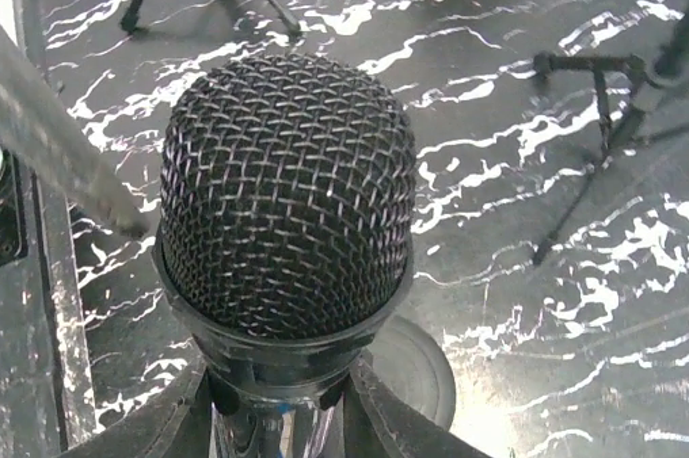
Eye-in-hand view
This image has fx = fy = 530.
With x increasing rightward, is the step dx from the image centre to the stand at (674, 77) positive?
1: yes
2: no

1: yes

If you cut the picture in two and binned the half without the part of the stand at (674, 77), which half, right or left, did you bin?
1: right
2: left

2: left

